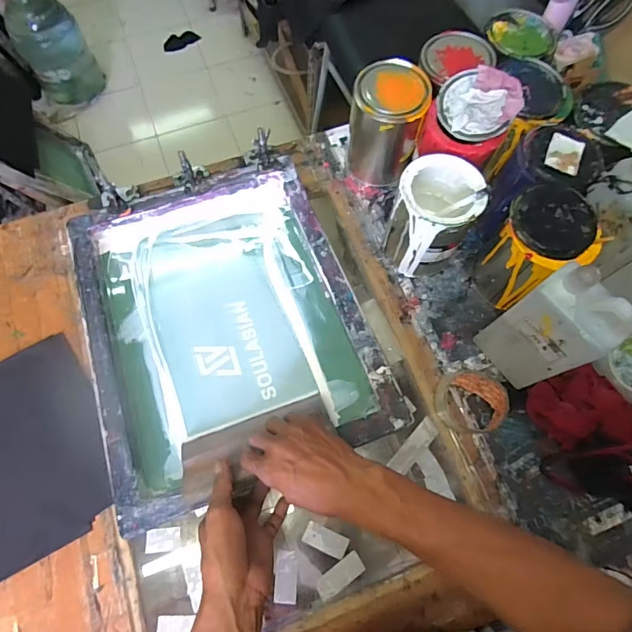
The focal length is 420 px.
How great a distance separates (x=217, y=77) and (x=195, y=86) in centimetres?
10.1

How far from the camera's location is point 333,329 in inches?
23.01

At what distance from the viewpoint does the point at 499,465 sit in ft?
1.819

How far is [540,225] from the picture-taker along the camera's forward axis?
50.8cm

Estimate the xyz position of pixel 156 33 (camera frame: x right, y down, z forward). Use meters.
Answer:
(-0.680, -1.207, 1.793)

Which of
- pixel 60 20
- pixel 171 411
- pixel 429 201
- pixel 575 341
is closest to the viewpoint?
pixel 575 341

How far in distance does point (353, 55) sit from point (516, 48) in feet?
1.438

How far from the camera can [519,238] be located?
0.513 m

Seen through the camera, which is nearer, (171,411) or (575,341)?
(575,341)

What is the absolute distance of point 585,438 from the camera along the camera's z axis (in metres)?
0.541

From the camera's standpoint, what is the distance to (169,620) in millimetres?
498

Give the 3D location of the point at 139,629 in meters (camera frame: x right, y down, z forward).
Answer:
(-0.205, 0.365, 0.489)

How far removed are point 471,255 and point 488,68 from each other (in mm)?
255

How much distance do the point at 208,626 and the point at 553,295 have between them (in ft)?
1.455

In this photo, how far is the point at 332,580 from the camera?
50.8cm

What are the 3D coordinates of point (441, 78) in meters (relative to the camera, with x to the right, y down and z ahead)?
(0.179, -0.338, 0.597)

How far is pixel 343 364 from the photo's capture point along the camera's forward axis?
22.18 inches

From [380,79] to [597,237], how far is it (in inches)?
13.85

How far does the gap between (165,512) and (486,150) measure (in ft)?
1.956

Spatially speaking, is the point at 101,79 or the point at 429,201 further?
the point at 101,79

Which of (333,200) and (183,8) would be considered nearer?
(333,200)

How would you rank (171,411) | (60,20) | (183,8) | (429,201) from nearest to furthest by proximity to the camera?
(171,411) < (429,201) < (60,20) < (183,8)

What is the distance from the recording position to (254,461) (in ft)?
1.352
